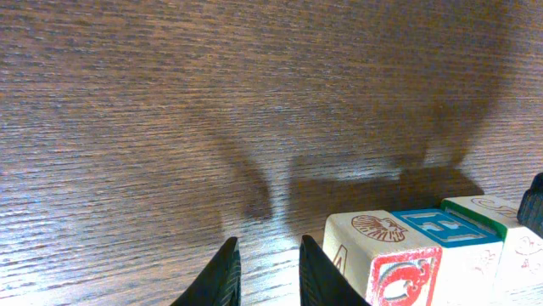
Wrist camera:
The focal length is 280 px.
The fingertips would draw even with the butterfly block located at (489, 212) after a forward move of twenty-four millimetres.
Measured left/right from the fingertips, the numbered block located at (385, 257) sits thirty-nine millimetres to the right.
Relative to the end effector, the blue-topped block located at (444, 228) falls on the right.
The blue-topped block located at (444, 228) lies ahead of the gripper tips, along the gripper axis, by sixteen millimetres.
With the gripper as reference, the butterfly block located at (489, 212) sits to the right.
